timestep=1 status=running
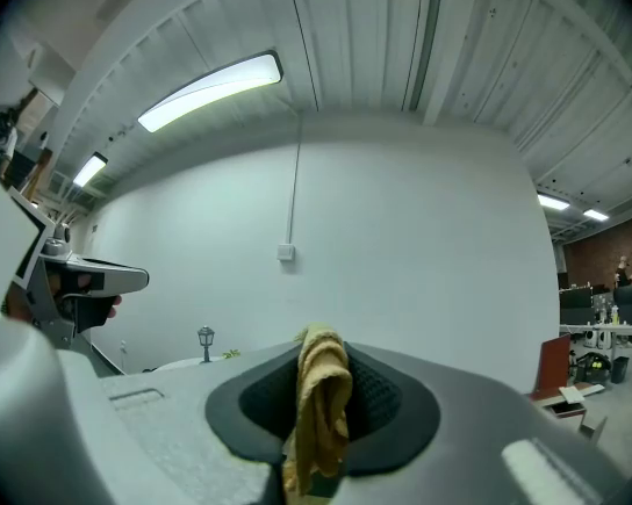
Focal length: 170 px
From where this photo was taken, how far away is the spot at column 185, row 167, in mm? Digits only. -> 1337
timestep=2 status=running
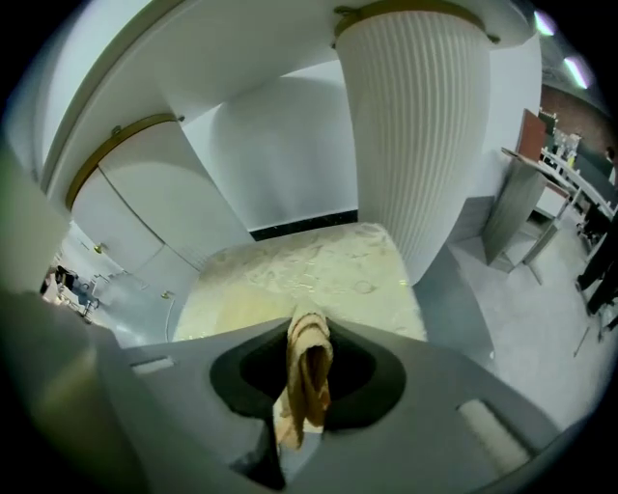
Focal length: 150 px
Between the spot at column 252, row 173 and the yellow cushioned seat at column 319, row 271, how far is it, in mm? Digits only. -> 626
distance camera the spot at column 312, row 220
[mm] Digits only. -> 815
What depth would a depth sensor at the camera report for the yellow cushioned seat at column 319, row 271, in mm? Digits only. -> 169
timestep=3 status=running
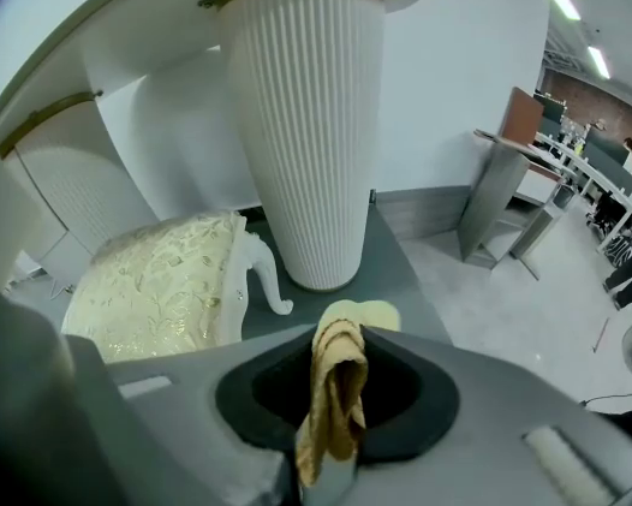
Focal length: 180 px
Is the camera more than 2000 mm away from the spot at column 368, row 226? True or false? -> False.
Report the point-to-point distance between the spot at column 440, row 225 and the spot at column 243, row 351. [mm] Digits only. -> 1343
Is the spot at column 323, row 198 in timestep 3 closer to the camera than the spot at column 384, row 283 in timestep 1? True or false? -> True.
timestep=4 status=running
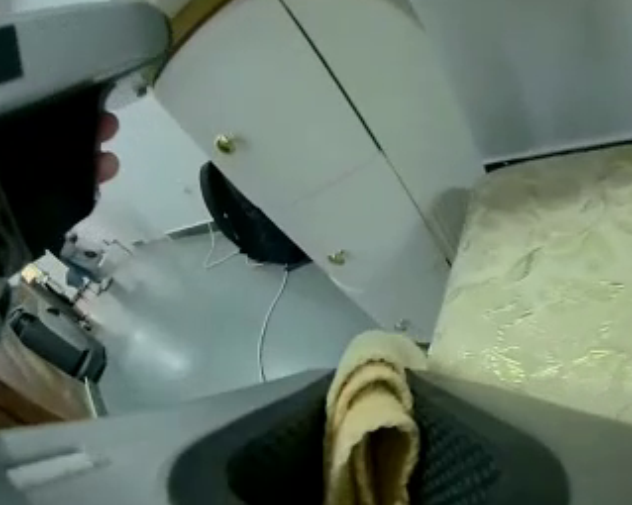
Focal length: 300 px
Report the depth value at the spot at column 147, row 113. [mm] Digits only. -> 1359
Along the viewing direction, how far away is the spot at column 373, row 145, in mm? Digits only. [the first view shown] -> 1040
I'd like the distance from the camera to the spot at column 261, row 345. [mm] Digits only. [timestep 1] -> 865
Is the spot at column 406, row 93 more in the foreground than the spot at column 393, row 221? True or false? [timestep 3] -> True.
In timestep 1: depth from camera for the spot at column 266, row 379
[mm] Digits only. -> 64
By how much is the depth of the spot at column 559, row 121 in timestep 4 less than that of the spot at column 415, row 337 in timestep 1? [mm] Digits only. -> 192
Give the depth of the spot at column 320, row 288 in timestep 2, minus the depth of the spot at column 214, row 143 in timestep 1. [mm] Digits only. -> -1181
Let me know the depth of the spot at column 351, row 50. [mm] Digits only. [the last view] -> 270
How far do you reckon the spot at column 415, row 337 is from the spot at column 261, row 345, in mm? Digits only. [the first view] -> 799
